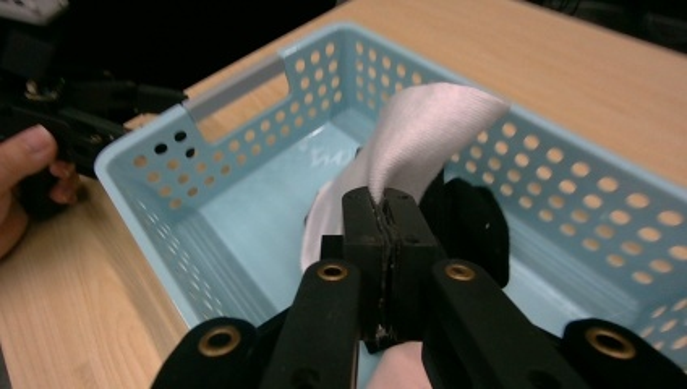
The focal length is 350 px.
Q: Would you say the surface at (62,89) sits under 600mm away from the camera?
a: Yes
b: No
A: a
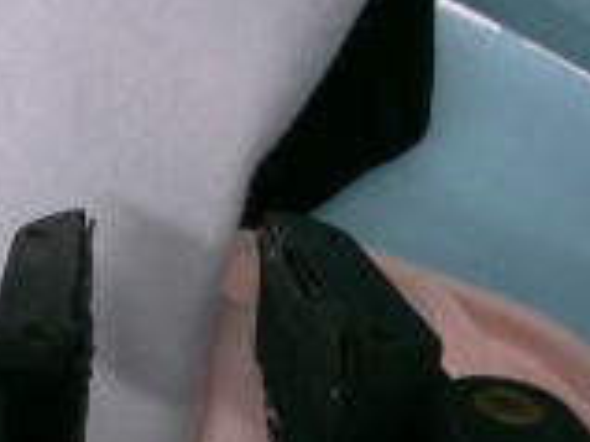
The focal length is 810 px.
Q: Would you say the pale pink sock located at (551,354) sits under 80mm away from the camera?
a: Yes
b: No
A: b
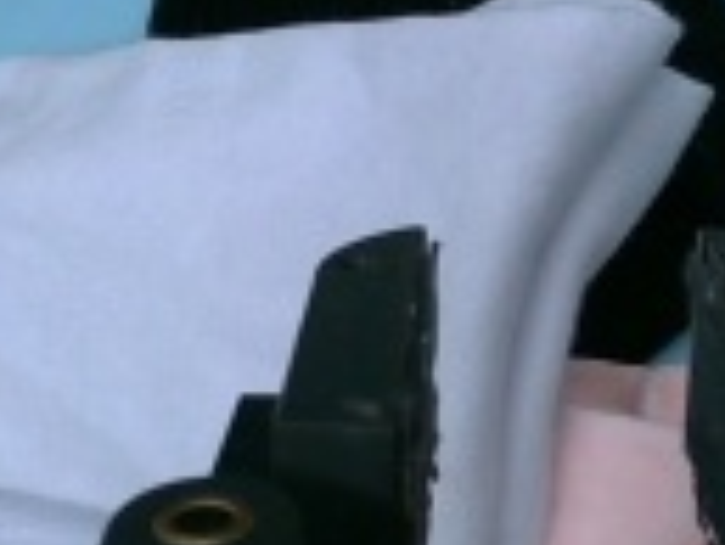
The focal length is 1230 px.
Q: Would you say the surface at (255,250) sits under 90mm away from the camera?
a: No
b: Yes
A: a
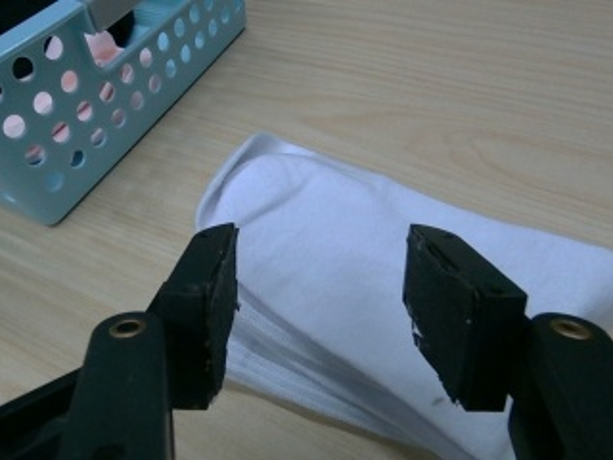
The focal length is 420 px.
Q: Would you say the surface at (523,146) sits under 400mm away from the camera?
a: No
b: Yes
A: b
